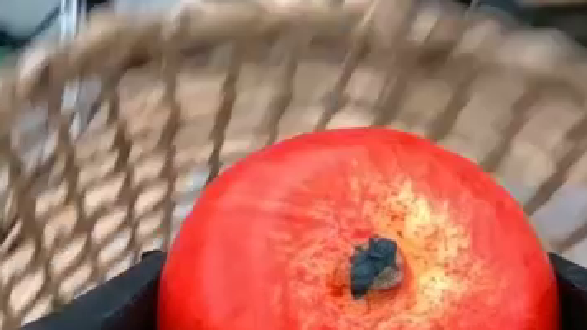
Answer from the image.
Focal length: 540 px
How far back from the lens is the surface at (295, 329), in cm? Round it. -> 8
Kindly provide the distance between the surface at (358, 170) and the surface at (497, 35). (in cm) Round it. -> 11
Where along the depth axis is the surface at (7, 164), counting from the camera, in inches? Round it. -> 7
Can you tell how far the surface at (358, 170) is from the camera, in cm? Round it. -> 9
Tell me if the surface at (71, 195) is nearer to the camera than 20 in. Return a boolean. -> True
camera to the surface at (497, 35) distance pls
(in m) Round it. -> 0.18
